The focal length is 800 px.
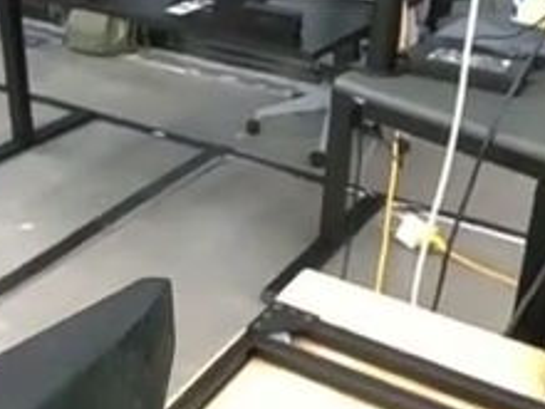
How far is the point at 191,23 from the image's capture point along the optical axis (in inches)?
83.97

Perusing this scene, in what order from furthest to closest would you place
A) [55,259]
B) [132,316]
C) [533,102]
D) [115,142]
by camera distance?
[115,142] → [55,259] → [533,102] → [132,316]

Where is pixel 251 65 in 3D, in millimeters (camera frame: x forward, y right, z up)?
(4056, -101, 704)

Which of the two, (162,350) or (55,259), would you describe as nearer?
(162,350)

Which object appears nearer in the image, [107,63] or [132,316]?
[132,316]

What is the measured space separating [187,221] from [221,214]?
130 mm

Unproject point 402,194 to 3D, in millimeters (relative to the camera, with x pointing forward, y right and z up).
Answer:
(2832, 465, 37)

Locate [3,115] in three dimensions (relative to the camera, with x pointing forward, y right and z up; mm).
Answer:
(3450, -1127, 379)

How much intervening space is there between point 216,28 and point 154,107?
5.144 ft

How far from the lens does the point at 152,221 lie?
2.75m

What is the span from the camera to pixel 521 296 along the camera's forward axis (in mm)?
1136

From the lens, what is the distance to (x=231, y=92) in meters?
3.80

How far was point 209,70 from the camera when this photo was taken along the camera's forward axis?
4.02 meters

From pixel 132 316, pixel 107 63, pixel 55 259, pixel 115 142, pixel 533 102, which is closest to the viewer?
pixel 132 316

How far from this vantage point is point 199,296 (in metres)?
2.38

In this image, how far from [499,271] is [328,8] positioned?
975mm

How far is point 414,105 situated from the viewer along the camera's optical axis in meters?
1.15

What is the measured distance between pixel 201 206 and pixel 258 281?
0.49m

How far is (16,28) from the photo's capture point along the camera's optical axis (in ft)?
9.62

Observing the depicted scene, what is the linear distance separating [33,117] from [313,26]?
1.53 meters

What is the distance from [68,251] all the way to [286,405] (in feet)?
6.20

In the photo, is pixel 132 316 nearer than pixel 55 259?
Yes

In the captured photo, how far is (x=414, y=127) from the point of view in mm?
1156
